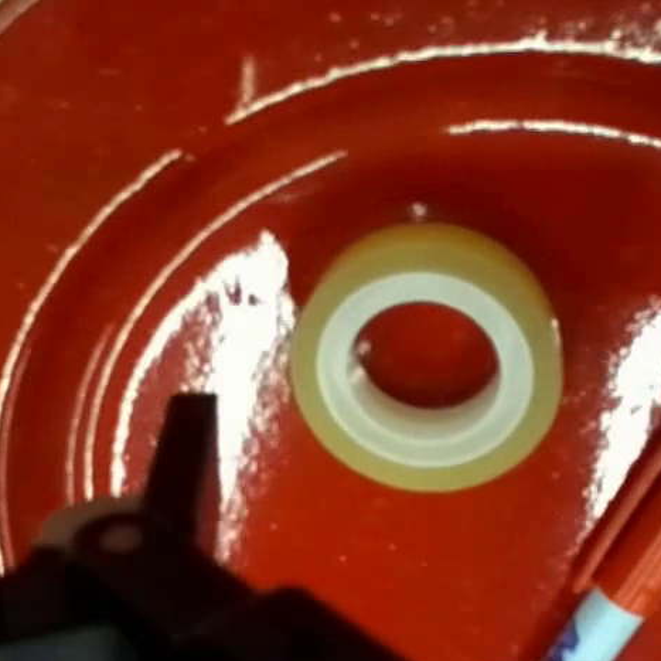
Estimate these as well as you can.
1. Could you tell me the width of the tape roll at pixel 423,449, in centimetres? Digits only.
4.5
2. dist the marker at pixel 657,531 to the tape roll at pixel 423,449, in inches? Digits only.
1.8
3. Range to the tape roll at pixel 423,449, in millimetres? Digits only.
182
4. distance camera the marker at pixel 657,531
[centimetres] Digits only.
18.7
